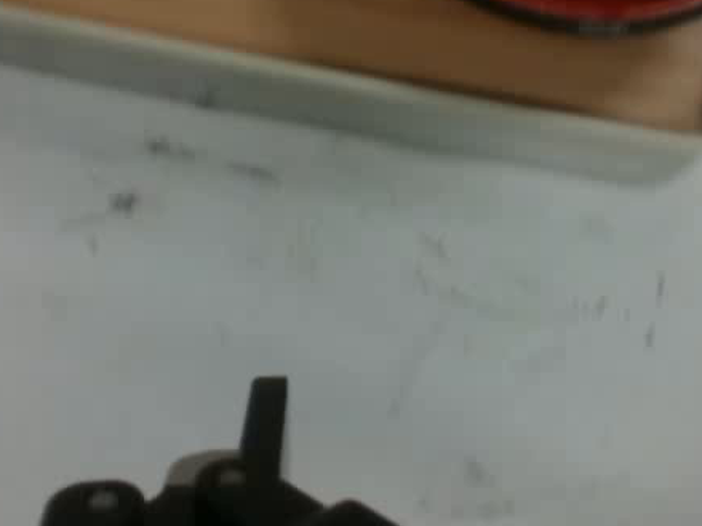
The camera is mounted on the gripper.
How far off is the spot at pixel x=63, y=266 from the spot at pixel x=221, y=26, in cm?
about 10.1 cm
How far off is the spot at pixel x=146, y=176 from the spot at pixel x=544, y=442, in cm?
about 16.7 cm
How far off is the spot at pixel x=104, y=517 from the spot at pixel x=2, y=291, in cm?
about 23.6 cm
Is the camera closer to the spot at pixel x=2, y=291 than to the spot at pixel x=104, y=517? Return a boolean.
false
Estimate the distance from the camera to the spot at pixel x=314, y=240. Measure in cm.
about 33.9 cm
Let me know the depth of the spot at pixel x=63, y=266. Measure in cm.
about 33.7 cm
